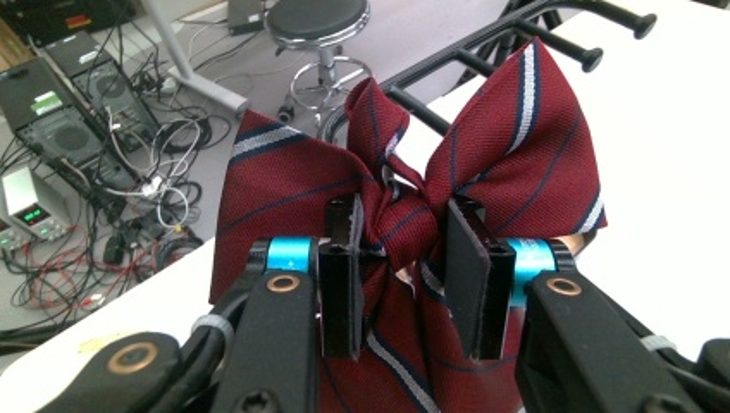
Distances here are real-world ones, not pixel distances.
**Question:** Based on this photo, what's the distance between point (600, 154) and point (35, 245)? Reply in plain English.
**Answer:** Around 1.564 m.

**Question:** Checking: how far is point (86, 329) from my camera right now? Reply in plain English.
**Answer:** Depth: 0.336 m.

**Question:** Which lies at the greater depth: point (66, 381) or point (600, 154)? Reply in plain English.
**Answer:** That would be point (600, 154).

